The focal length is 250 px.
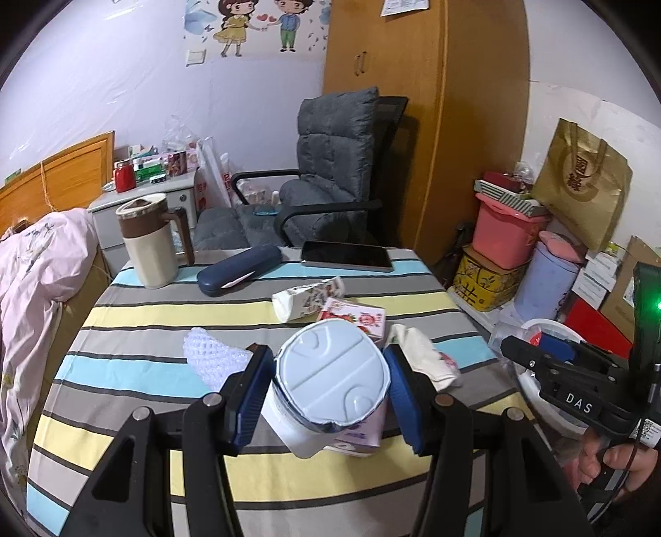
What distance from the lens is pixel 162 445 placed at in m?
0.06

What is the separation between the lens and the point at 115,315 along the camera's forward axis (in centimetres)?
27.5

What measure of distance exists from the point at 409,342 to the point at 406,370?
16.5 cm

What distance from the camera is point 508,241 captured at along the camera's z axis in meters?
0.64

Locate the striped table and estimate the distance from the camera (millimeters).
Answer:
(124, 314), 280 millimeters

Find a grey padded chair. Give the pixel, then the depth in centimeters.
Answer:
(331, 165), 62.4 centimeters

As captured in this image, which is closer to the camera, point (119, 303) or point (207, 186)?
point (119, 303)

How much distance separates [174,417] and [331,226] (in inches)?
21.82

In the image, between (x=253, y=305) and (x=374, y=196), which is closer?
(x=253, y=305)

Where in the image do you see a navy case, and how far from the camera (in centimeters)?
(240, 269), 36.1 centimeters

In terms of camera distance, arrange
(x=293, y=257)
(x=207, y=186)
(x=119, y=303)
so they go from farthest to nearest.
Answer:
1. (x=207, y=186)
2. (x=293, y=257)
3. (x=119, y=303)

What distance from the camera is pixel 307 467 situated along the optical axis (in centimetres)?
16.7

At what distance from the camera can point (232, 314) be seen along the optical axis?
1.025 feet

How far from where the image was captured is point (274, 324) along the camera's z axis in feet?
1.00

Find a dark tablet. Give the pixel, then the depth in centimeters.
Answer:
(347, 256), 44.6 centimeters

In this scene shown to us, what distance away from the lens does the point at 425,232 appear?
720 millimetres

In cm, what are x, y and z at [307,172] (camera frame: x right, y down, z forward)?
(-6.4, -37.1, 78.8)

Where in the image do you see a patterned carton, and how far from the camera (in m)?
[308, 298], 0.285 m

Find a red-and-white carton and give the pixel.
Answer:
[355, 320]

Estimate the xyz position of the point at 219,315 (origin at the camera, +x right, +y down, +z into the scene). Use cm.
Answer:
(-13.9, 4.1, 30.7)

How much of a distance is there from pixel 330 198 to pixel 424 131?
0.33m

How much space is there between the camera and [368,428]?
0.556 ft

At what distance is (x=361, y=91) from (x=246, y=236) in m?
0.45
